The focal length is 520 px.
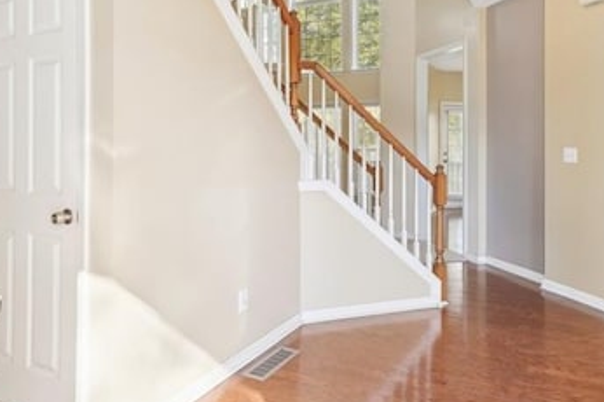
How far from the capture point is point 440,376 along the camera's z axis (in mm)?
2761

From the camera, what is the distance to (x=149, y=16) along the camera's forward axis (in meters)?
2.06

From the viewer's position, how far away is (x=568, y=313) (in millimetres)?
3687

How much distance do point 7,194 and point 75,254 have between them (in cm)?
50

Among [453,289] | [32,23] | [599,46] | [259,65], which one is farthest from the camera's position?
[453,289]

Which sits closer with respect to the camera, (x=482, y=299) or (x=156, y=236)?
(x=156, y=236)

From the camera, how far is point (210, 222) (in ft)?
8.39

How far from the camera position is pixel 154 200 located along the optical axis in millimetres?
2177

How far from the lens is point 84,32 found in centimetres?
193

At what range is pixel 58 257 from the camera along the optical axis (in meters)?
2.10

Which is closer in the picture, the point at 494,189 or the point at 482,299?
the point at 482,299

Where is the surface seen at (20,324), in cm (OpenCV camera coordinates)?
(-119, 51, 227)

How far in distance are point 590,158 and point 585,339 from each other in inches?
50.5

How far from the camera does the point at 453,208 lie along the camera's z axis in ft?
30.5

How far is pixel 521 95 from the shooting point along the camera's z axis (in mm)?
4524

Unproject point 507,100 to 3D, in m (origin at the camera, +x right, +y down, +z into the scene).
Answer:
(1.92, -0.95, 4.72)

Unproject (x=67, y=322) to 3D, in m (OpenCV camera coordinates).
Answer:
(-0.91, 0.46, 2.08)

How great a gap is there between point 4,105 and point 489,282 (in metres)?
3.86

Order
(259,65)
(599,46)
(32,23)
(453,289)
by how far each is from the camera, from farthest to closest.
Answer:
(453,289) → (599,46) → (259,65) → (32,23)

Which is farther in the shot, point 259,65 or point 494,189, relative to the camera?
point 494,189

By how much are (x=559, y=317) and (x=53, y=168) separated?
3292 millimetres

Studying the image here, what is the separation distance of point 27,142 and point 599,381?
293 cm

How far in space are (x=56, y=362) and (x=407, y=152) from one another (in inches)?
100
